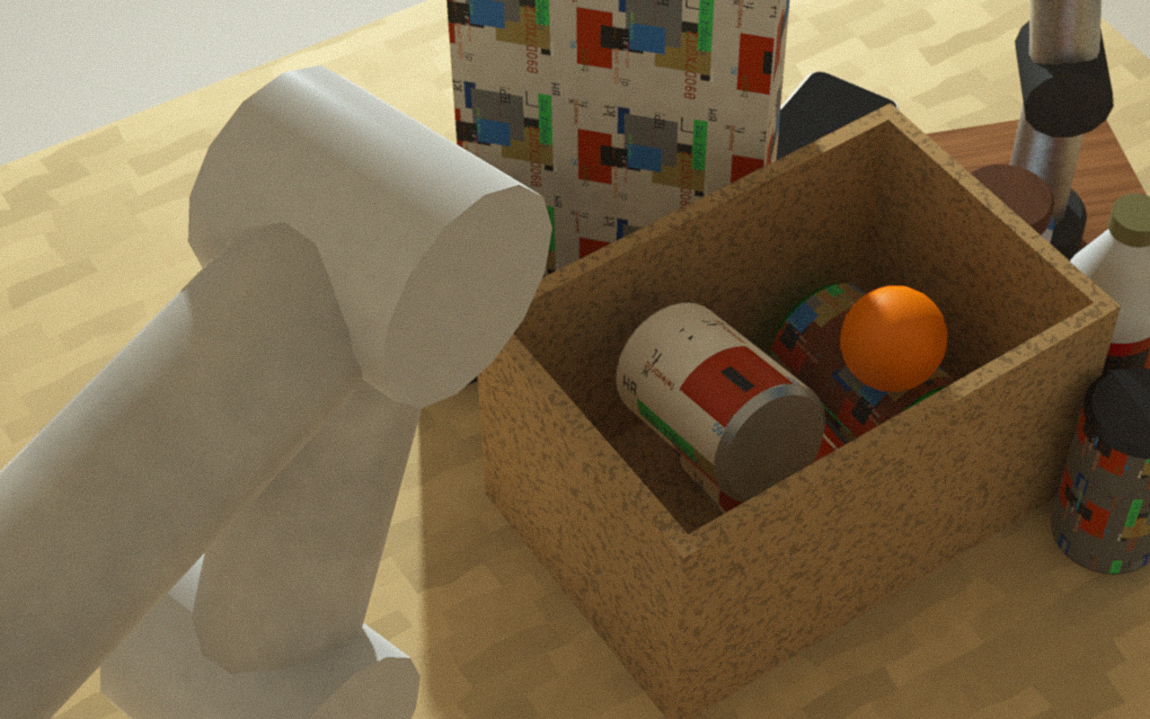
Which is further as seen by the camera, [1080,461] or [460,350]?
[1080,461]

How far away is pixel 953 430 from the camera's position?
115.3 cm

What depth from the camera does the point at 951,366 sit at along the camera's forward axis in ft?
4.387

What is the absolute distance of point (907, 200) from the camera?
4.246 feet

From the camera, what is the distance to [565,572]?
123.9cm

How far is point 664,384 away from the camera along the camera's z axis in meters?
1.177

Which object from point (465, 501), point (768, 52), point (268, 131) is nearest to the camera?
point (268, 131)

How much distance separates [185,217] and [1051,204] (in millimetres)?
586

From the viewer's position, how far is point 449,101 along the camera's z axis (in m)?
1.534

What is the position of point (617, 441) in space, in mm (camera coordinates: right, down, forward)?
(27, 52, 1327)

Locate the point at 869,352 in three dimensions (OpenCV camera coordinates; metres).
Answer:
(0.170, -0.004, 1.217)

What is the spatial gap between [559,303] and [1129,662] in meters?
0.391

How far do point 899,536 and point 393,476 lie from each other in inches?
15.52

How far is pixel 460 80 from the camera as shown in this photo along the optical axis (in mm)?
1282

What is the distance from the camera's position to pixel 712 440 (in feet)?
3.747

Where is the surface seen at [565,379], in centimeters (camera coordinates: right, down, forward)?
(-0.6, 1.2, 125.3)

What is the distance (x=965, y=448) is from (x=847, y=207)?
0.202 m

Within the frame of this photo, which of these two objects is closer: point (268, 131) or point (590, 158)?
point (268, 131)

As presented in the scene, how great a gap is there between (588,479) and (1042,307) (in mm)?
293

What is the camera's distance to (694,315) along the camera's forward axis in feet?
3.947

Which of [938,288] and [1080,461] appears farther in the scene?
[938,288]

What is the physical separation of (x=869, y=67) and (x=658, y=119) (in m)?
0.340

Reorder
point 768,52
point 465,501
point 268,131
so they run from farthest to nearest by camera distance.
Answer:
point 465,501 → point 768,52 → point 268,131
